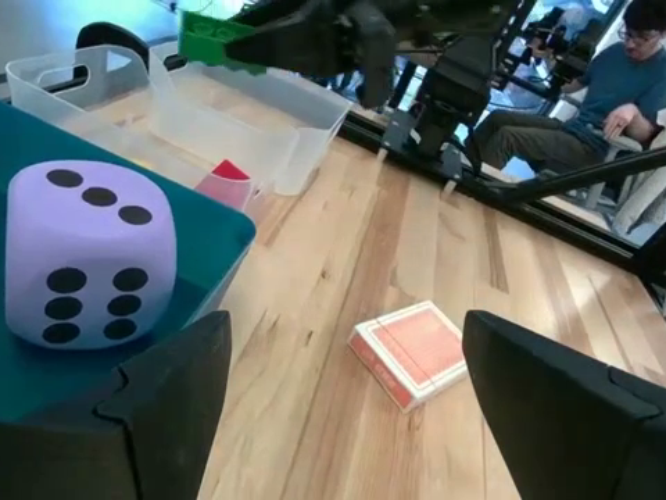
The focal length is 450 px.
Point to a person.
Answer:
(601,96)

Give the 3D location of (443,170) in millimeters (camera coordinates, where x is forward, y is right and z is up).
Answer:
(648, 156, 113)

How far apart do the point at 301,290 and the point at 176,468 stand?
29.1cm

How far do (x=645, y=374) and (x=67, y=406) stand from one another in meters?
0.547

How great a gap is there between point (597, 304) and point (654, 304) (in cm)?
13.0

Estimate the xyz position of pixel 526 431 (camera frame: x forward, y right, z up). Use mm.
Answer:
(84, 36, -33)

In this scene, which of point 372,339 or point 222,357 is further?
point 372,339

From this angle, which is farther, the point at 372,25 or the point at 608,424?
the point at 372,25

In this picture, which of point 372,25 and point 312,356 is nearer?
point 372,25

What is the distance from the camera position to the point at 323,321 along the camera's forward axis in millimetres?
346

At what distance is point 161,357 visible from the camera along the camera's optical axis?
7.6 cm

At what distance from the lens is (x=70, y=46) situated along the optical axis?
2.606 metres

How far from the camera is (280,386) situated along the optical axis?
28.3 centimetres

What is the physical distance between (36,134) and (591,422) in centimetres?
34.5

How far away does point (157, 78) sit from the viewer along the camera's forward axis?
1.425ft

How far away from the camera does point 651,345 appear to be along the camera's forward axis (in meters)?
0.519

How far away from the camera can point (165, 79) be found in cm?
43.3

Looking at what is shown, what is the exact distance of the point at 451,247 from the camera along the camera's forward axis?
51.9 cm
